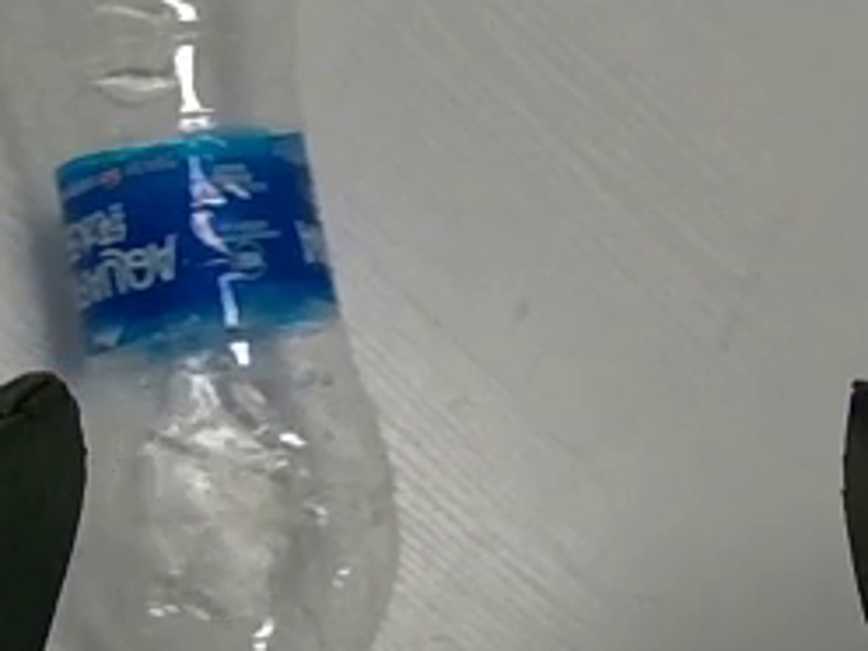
<question>Would you mind estimating how wide the blue label at (194, 236) is?</question>
<answer>52 mm wide.</answer>
<question>Could you estimate how far the blue label at (194, 236) is from the camera?</question>
<answer>The depth is 284 mm.</answer>
